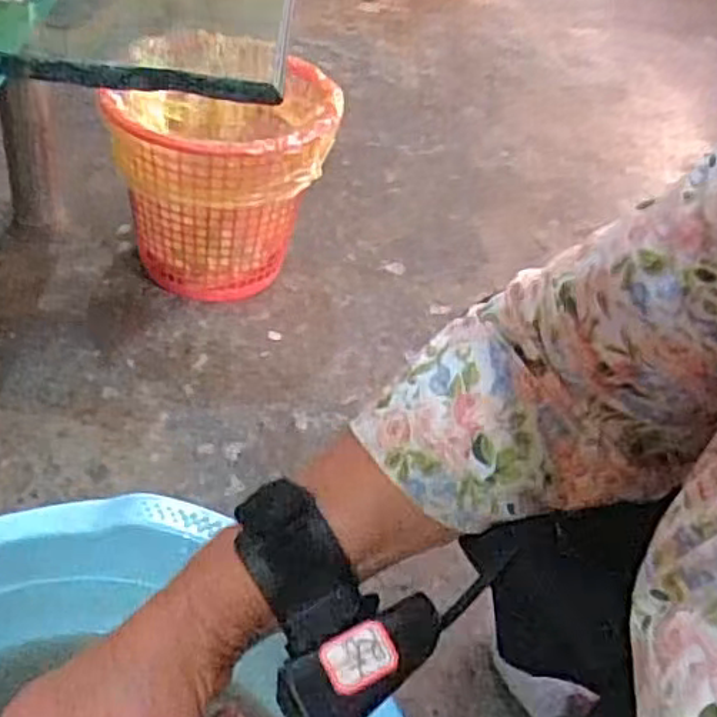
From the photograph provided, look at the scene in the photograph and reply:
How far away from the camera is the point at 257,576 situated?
0.315 m

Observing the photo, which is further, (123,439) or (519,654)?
(123,439)

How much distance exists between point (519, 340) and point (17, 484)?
52.1 centimetres

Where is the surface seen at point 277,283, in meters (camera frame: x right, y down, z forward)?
(-0.100, -0.091, 0.952)

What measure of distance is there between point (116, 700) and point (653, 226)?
0.838 ft

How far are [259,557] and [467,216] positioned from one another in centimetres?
88.1

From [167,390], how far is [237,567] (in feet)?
1.668

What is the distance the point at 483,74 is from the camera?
4.998ft

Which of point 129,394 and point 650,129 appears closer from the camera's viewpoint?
point 129,394

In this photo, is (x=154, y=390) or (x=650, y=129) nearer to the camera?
(x=154, y=390)

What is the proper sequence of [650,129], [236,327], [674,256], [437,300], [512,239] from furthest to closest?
[650,129] → [512,239] → [437,300] → [236,327] → [674,256]

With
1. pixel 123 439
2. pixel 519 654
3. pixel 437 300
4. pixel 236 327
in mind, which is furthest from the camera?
pixel 437 300

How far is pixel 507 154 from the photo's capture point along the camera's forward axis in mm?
1288

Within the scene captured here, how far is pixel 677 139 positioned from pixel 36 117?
104.7cm

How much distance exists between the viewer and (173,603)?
0.302 metres

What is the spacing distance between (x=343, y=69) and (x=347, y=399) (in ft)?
2.885

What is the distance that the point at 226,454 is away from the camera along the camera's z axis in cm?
74.7

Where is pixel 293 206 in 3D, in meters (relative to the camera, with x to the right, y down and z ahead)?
(-0.074, -0.168, 0.871)

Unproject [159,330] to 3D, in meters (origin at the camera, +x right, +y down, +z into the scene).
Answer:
(-0.223, -0.031, 0.861)

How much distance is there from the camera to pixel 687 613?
23.5cm

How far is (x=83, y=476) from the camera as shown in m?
0.701

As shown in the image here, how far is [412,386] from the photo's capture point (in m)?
0.343

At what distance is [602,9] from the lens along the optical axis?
77.14 inches
